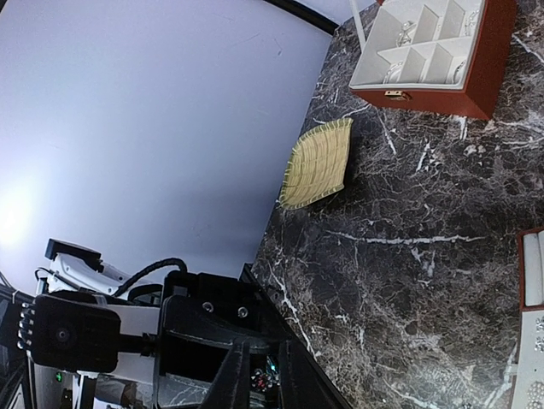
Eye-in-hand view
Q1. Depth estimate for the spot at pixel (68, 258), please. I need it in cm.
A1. Estimated at 34.8cm.

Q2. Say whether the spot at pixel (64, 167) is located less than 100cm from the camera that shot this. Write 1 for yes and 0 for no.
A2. 1

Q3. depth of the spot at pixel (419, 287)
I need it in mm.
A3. Maybe 280mm.

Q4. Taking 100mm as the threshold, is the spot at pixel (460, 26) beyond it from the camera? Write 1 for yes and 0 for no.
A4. 1

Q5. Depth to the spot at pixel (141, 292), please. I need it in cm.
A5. About 28.6cm.

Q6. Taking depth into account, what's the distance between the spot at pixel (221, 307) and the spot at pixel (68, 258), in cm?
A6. ~32.0cm

